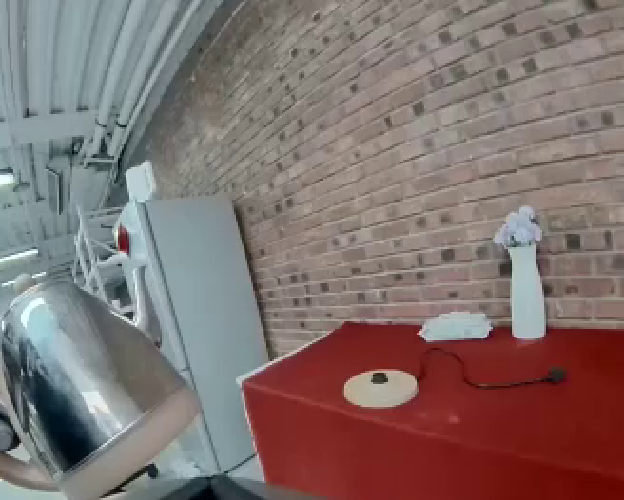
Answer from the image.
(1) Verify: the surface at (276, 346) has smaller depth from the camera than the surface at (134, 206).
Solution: No.
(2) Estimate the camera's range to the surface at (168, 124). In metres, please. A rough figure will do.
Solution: In camera coordinates, the surface at (168, 124) has a depth of 2.0 m.
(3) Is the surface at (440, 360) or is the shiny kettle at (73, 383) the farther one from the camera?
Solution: Between the surface at (440, 360) and the shiny kettle at (73, 383), the one lying at greater depth is the surface at (440, 360).
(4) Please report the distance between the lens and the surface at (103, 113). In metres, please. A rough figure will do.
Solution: The distance from the camera to the surface at (103, 113) comes out to 1.8 m.
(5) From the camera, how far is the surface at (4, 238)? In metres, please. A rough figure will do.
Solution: The z-distance from the camera to the surface at (4, 238) is 3.0 m.
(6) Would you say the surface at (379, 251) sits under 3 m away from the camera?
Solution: Yes.
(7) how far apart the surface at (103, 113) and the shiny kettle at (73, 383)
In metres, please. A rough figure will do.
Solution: Going straight from the surface at (103, 113) to the shiny kettle at (73, 383) covers 2.4 m.
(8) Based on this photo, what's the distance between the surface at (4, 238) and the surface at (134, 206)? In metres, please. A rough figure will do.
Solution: The surface at (134, 206) lies at a distance from the surface at (4, 238) of about 4.3 m.
